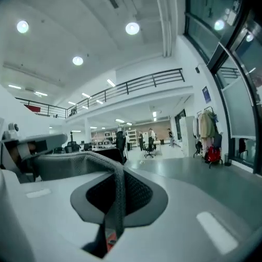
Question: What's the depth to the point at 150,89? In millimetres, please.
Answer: Estimated at 2759 mm.

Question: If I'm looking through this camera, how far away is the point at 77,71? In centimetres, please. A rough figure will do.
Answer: Around 357 cm.

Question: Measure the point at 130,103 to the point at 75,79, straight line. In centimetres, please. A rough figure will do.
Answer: 450 cm or so.

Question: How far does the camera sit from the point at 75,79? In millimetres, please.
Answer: Looks like 4039 mm.

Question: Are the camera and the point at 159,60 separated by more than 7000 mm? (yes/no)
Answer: No.

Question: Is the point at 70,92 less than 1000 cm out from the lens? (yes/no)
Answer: Yes.

